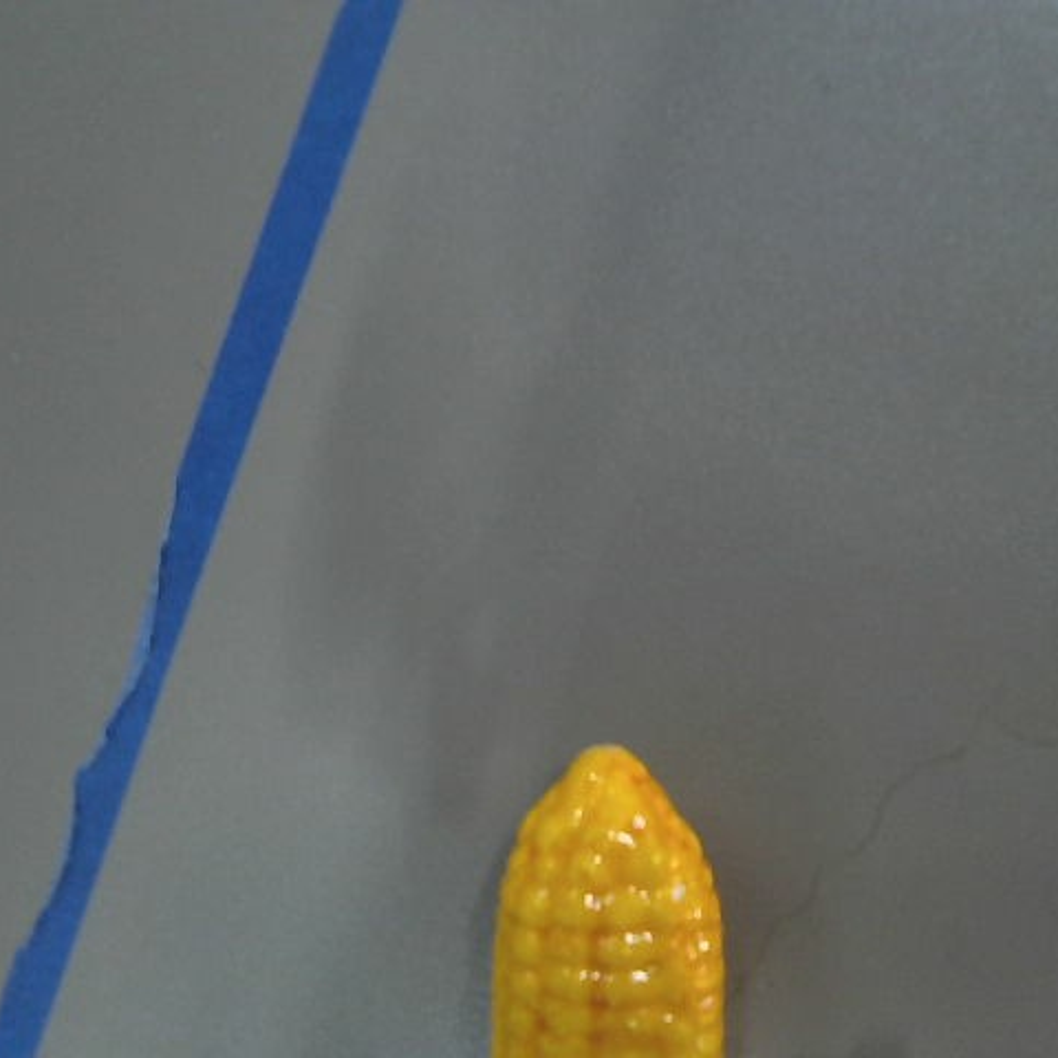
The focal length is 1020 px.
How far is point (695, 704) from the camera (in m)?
0.17
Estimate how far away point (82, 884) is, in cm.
18.9
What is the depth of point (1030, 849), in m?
0.17
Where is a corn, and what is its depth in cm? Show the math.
Pixel: (607, 959)
Edges: (501, 901), (717, 901)
Apparent size = 717 - 501 = 216 px
Physical size ≈ 3.1 cm
Distance = focal length * physical size / apparent size = 1020 * 3.1 / 216 = 14.6 cm
